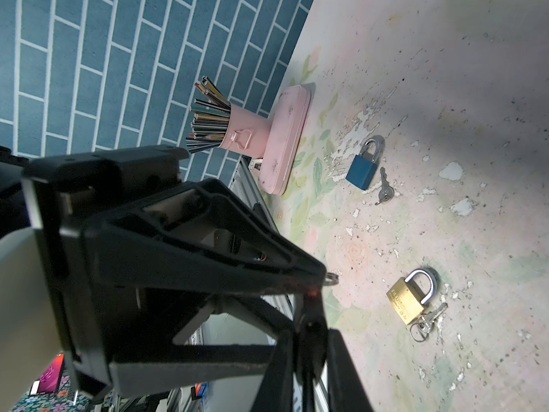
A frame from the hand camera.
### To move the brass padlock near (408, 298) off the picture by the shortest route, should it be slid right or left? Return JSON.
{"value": "right"}

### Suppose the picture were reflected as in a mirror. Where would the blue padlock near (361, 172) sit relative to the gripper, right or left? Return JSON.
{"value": "left"}

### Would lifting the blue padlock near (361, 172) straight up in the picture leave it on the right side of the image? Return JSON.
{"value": "yes"}

